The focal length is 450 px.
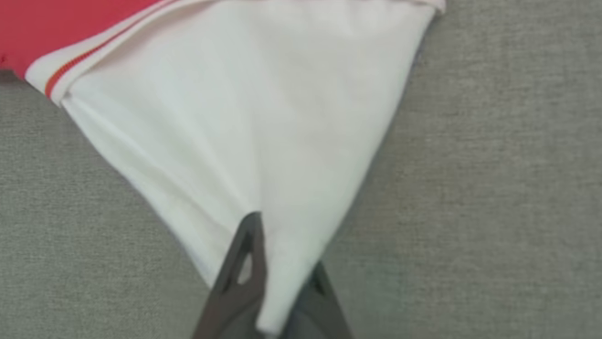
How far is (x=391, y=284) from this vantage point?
0.531 ft

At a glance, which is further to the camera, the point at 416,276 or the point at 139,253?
the point at 139,253

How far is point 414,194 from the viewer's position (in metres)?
0.16

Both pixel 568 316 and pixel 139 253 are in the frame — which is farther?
pixel 139 253

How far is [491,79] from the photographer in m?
0.16

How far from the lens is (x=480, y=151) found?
15.8cm

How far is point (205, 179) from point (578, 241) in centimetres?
12.6

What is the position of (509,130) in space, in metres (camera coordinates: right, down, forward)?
(0.071, -0.013, 0.157)

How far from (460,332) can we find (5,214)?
0.20 metres

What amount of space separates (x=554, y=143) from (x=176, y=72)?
0.433 ft

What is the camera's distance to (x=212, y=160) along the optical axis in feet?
0.49

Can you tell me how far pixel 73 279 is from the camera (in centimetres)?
19.0

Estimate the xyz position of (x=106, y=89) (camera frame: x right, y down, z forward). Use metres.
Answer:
(-0.072, -0.030, 0.163)

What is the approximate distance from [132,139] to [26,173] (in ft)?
0.25

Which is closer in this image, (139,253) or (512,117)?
(512,117)

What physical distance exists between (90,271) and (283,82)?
11.9 centimetres

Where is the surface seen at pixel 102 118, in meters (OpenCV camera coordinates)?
(-0.073, -0.019, 0.161)

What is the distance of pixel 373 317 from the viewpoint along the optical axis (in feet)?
0.53

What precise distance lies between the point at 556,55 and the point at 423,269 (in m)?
0.09

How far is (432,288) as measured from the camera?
159 mm

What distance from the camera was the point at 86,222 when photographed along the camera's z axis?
0.19 meters
